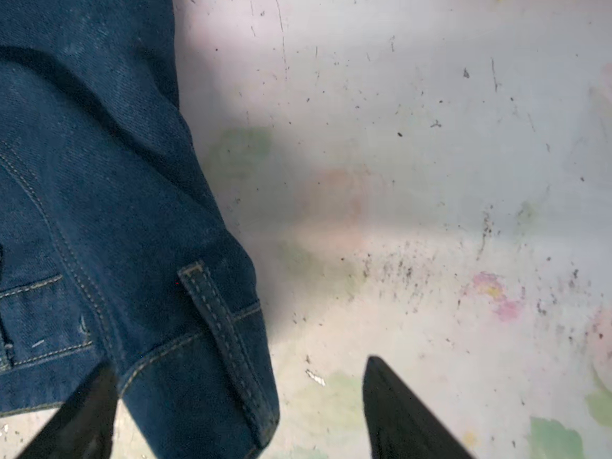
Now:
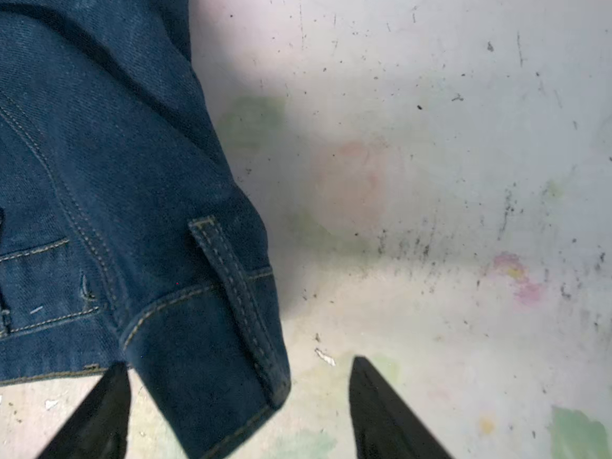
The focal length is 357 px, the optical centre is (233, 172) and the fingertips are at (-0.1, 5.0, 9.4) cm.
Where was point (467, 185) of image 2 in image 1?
[446, 208]
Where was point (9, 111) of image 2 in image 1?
[4, 155]
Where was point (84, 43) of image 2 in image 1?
[74, 89]
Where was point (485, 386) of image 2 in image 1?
[467, 400]
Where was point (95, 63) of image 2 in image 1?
[85, 112]
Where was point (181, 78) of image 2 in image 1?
[168, 125]
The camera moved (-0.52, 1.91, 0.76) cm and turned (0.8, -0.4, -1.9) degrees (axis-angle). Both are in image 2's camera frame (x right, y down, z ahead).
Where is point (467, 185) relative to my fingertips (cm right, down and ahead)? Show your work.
In image 1: (446, 208)
Lens distortion: small
Corrected for the turn = (446, 208) rotated by (-0.8, 0.4, 1.9) degrees = (448, 220)
Parallax in y = 220 - 185 = 35 px
Pixels from centre = 220 - 172 = 48 px
Depth = (focal length · move down - pixels from centre · move ahead) / parallax = (357 · 1.91 - 48 · 0.76) / 35 = (681.87 - 36.48) / 35 = 645.39 / 35 = 18.4 cm
Right of the camera = (x - centre x) · depth / focal length = (467 - 233) · 18.4 / 357 = 12.1 cm
Down from the camera = (y - centre y) · depth / focal length = (185 - 172) · 18.4 / 357 = 0.7 cm
From the fingertips = (right, down, depth) - fingertips = (12.1, 0.7, 18.4) - (-0.1, 5.0, 9.4) = (12.2, -4.3, 9.0) cm
Is that point where the fingertips would close? no
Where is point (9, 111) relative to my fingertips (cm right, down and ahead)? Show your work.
In image 1: (4, 155)
Lens distortion: small, but non-square pixels can throw off triangulation
Depth by eye ≈ 16.7 cm
Right of the camera ≈ -10.6 cm
Down from the camera ≈ -2.7 cm
From the fingertips = (right, down, depth) - fingertips = (-10.6, -2.7, 16.7) - (-0.1, 5.0, 9.4) = (-10.5, -7.7, 7.3) cm
Is that point where the fingertips would close? no
